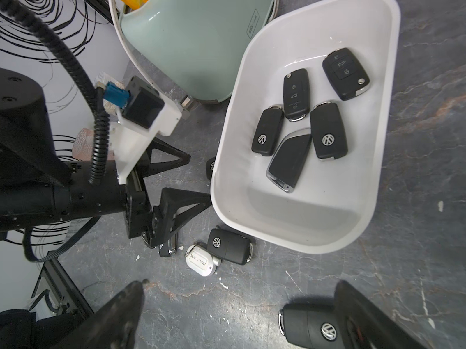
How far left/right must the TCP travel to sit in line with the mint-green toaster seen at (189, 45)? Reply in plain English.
In the left-right direction, the mint-green toaster seen at (189, 45) is displaced from the claw by 66 mm to the left.

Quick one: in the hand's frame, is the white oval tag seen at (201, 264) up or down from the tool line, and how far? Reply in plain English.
In the tool frame, the vertical correction needed to align with the white oval tag seen at (201, 264) is 142 mm down.

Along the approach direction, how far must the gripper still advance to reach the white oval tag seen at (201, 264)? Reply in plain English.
Only counting the approach direction, the white oval tag seen at (201, 264) is forward of the fingertip plane by 131 mm.

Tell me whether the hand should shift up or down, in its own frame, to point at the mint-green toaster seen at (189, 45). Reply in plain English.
For pointing at the mint-green toaster seen at (189, 45), the required vertical shift in the gripper frame is up.

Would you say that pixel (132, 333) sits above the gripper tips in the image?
No.

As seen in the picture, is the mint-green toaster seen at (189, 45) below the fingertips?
No.

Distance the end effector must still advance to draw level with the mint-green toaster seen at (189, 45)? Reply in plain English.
The gripper's remaining advance to be level with the mint-green toaster seen at (189, 45) is 227 mm.

